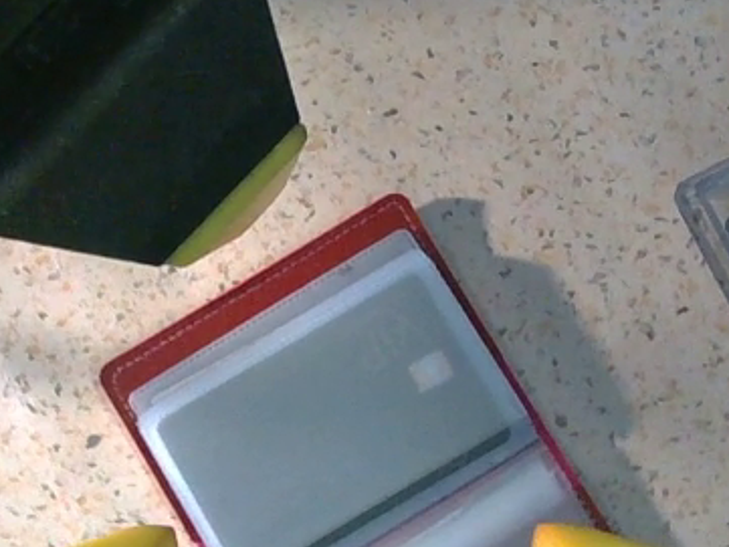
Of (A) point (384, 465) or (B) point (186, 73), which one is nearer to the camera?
(B) point (186, 73)

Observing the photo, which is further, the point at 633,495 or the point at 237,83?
the point at 633,495

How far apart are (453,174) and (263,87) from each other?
0.115 meters

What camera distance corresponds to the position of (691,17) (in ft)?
0.794

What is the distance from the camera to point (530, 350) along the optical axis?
234mm

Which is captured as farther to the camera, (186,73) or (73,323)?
(73,323)

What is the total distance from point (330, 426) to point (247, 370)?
28 millimetres

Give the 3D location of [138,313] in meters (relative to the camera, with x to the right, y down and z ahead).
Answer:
(-0.068, 0.012, 0.235)

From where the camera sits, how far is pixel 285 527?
0.218m

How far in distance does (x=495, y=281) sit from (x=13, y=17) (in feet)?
0.565

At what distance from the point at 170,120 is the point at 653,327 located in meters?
0.164

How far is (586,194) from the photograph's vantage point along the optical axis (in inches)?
9.35

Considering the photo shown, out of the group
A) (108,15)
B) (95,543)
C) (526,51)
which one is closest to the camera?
(95,543)

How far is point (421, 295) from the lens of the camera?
0.732ft

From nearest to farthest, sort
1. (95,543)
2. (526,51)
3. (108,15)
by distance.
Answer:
1. (95,543)
2. (108,15)
3. (526,51)

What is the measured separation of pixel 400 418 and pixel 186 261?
0.099 meters

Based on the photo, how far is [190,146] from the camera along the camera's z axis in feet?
0.425

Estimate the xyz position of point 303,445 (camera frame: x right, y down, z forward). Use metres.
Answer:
(-0.017, 0.048, 0.220)

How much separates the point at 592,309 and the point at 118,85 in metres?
0.162

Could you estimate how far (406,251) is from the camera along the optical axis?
0.227 m

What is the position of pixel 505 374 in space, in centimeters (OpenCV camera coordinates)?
(4.1, 2.9, 23.0)

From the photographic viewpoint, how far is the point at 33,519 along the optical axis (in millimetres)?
230

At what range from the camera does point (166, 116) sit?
12.4cm
